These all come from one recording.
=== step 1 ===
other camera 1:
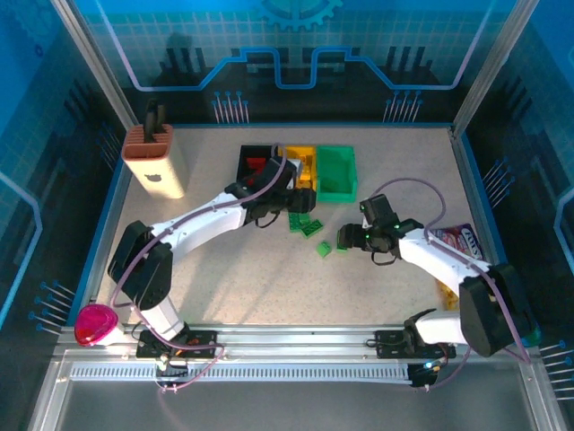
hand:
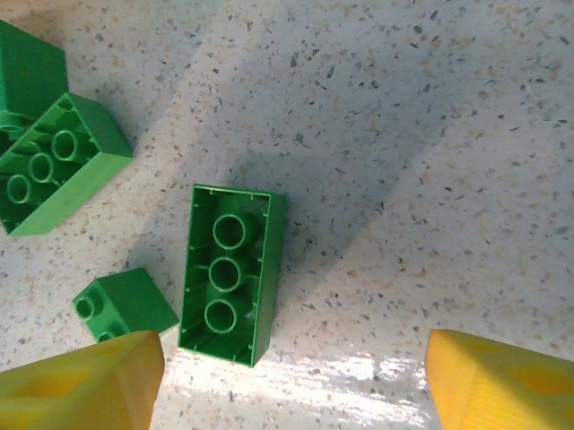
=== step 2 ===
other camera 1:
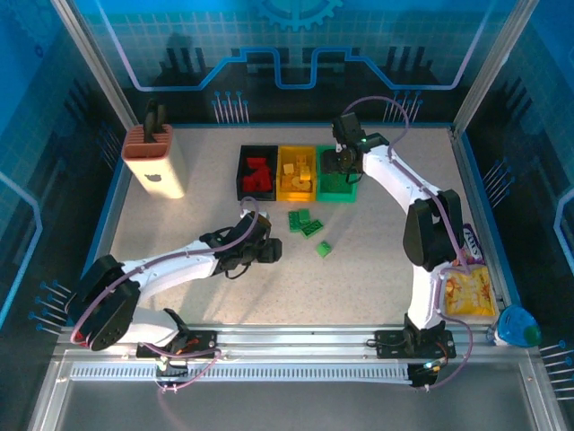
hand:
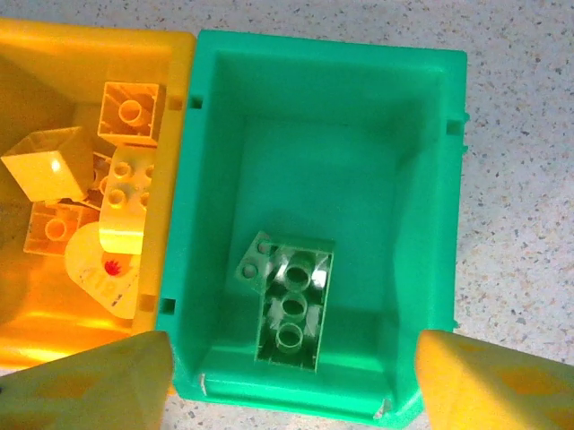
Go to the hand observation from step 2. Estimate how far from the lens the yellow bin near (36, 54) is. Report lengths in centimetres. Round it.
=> 17 centimeters
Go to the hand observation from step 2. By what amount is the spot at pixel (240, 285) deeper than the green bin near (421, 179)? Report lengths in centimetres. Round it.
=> 5 centimeters
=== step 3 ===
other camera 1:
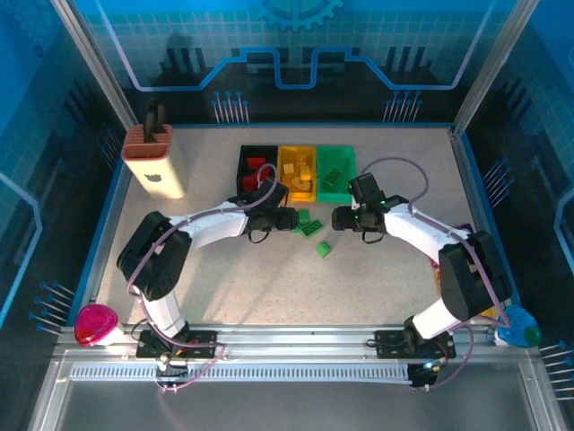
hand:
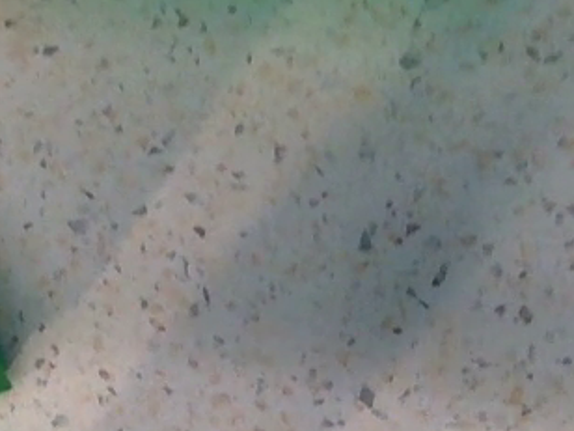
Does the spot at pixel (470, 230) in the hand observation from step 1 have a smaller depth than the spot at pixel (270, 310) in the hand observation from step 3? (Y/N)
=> Y
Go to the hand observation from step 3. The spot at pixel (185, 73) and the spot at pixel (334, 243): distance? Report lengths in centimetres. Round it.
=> 5 centimeters
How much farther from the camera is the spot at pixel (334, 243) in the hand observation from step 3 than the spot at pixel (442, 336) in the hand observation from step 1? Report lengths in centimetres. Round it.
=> 6 centimeters
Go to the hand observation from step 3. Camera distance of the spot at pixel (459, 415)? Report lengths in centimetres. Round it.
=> 14 centimeters
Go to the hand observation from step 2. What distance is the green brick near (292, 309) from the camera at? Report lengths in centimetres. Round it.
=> 18 centimeters
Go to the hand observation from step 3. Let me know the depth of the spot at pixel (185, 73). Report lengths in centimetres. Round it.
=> 16 centimeters
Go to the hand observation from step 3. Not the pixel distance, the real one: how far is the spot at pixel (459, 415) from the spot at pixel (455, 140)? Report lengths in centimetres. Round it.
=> 5 centimeters
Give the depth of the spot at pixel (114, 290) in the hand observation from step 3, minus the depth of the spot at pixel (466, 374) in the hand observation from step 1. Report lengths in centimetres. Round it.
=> 8 centimeters
